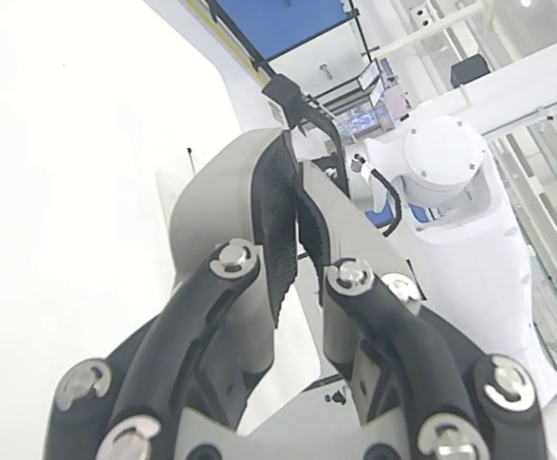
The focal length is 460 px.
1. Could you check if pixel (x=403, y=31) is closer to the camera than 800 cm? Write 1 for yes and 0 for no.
1
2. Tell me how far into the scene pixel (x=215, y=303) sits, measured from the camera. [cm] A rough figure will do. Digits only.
9
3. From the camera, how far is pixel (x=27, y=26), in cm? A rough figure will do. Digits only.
36
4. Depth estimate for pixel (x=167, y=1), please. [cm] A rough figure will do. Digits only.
230
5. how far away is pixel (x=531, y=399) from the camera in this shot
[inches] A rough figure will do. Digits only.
3
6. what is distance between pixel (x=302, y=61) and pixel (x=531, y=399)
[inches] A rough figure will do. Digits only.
147
